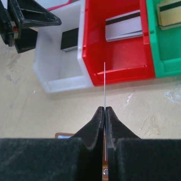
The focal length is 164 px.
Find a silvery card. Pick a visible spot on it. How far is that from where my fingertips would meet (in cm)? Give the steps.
Where the fingertips would meet: pixel (104, 110), depth ≈ 15.0 cm
Silvery card: pixel (124, 28), depth ≈ 35.1 cm
Forward = object depth − fingertip depth = 35.1 − 15.0 = 20.1 cm
Right of the fingertips ≈ 3.9 cm
Down from the fingertips ≈ -15.4 cm
Distance = √(forward² + right² + down²) = √(20.1² + 3.9² + (-15.4)²) = 25.6 cm
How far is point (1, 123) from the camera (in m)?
0.449
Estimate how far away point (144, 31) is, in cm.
26.0
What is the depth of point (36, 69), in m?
0.332
